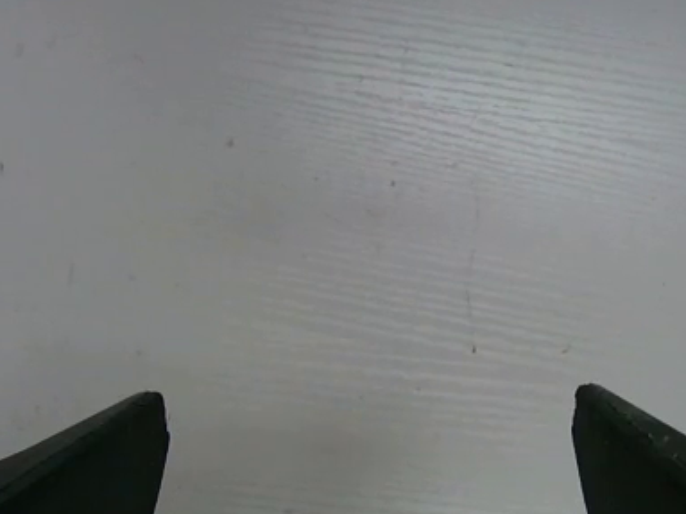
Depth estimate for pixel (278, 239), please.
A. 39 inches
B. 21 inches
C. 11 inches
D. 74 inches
C. 11 inches
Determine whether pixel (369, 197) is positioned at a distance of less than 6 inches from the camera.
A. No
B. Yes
A. No
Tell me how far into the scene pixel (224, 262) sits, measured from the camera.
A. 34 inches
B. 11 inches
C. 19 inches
B. 11 inches
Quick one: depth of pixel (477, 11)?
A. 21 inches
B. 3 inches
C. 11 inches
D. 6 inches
C. 11 inches
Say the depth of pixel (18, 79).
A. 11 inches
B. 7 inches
A. 11 inches
